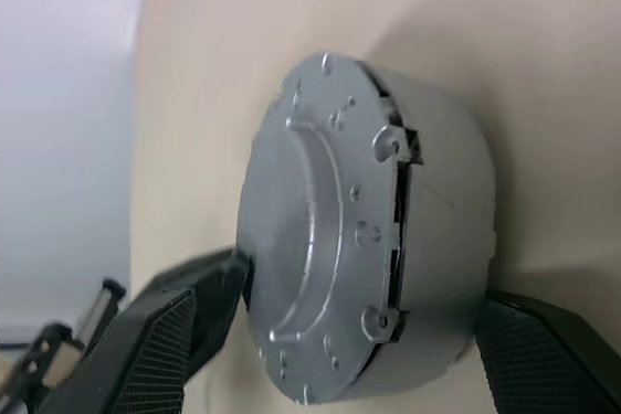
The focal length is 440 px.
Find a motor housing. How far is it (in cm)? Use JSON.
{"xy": [441, 255], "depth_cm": 7.9}
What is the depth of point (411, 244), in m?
0.076
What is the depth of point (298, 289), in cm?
10.7
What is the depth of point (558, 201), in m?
0.086
